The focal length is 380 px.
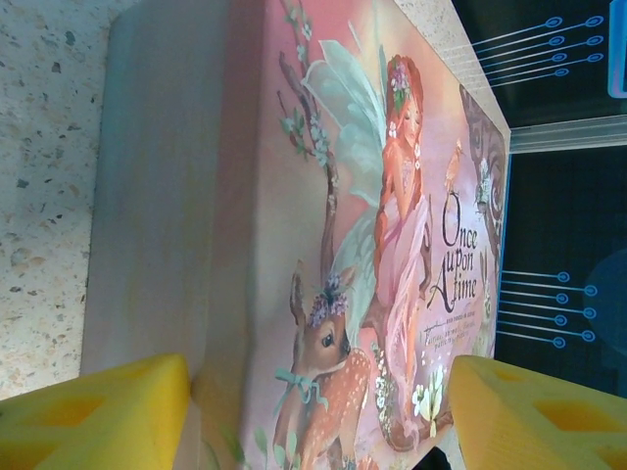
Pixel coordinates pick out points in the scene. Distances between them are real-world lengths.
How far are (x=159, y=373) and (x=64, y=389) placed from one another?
1.7cm

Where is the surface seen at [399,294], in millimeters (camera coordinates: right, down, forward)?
(32, 22, 141)

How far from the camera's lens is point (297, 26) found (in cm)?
9.3

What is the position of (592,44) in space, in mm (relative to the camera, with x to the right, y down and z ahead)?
(360, -246, 488)

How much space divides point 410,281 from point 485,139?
4.83 inches

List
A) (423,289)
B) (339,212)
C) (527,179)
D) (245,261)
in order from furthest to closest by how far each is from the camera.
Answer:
(527,179)
(423,289)
(339,212)
(245,261)

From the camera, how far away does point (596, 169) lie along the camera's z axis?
65.9 centimetres

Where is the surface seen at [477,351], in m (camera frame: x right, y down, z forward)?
(0.099, 0.071, 0.229)

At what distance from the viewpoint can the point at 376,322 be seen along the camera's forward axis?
128mm

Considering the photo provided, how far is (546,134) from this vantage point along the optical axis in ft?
2.267

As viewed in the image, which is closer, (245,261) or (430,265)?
(245,261)

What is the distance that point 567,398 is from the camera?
0.227 ft

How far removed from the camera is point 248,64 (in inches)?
3.47

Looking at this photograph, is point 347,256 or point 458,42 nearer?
point 347,256

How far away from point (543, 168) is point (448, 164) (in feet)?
2.144

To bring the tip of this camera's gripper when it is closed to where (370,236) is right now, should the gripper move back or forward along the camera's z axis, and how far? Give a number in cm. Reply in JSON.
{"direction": "forward", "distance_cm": 3.0}

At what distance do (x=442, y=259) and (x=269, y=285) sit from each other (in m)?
0.113

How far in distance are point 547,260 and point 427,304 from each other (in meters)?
0.626

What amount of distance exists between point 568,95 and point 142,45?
680 millimetres

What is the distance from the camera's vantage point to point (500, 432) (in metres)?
0.070

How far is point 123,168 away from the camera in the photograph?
123mm

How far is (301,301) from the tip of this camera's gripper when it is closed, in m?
0.018

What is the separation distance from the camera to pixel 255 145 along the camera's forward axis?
0.280 ft

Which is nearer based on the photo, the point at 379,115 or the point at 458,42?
the point at 379,115

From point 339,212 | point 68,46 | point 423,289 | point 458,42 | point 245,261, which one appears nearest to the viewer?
point 245,261

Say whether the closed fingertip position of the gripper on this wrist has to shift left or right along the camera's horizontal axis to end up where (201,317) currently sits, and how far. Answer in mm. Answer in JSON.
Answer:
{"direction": "left", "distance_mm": 28}

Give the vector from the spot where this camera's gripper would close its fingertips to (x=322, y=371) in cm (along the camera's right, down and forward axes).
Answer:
(0.1, 0.3, 1.2)
